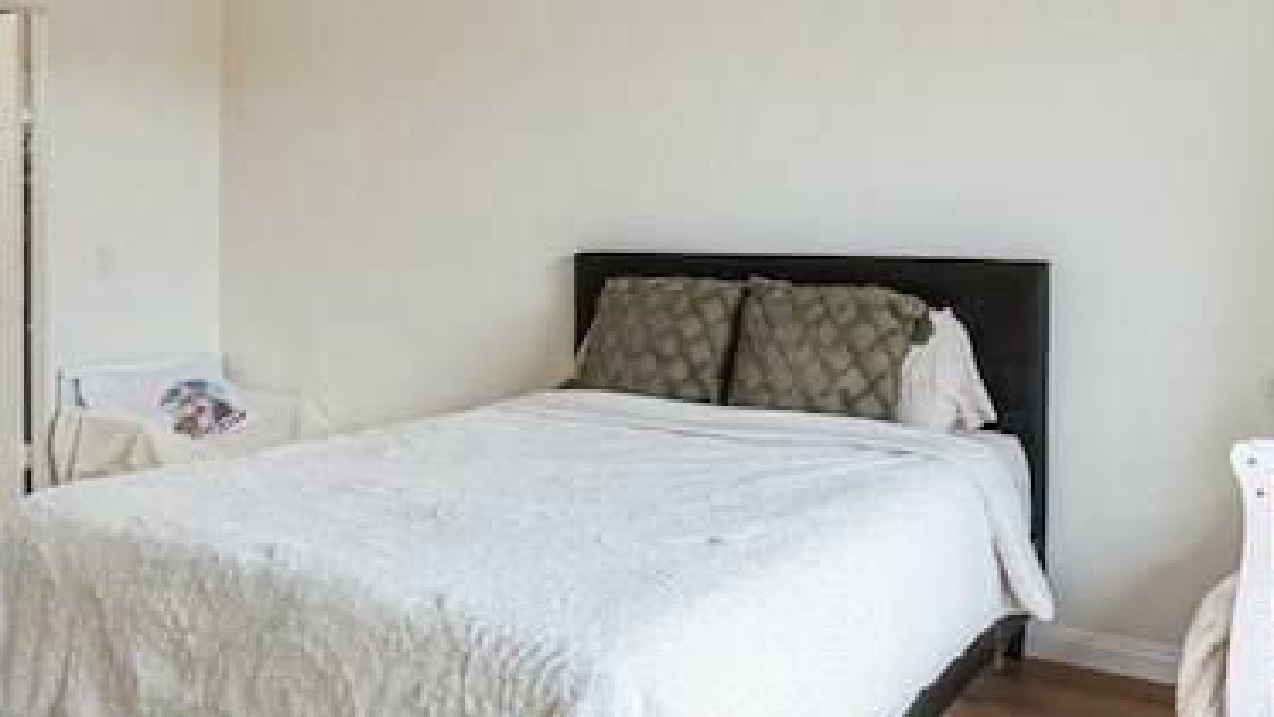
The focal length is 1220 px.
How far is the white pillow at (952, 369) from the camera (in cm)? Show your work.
Edges: (946, 307), (946, 432)
Physical span ≈ 32.7 cm
Apparent span = 432 - 307 = 125 px
Distance from the camera = focal length * physical span / apparent span = 1220 * 32.7 / 125 = 319.2 cm
